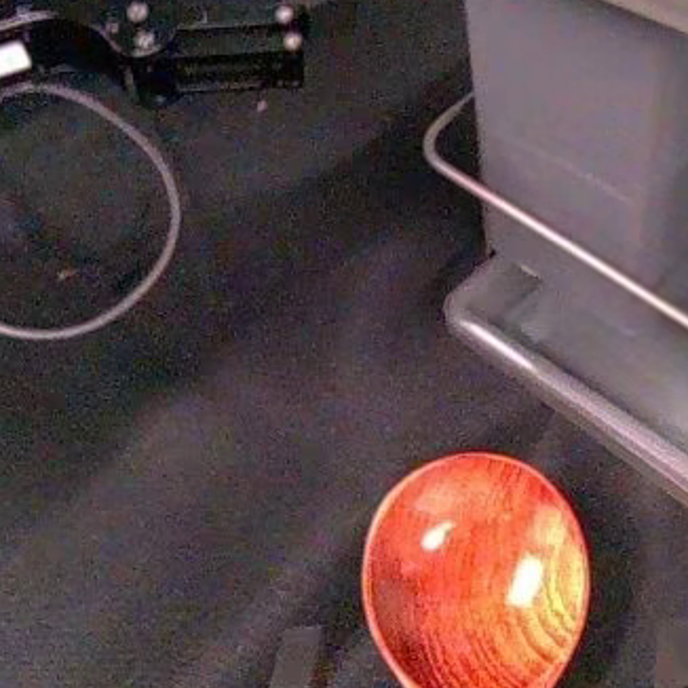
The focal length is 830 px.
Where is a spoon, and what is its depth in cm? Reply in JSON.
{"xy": [475, 585], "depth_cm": 22.3}
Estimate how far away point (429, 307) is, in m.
0.300
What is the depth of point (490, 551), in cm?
22.6
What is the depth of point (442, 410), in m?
0.276
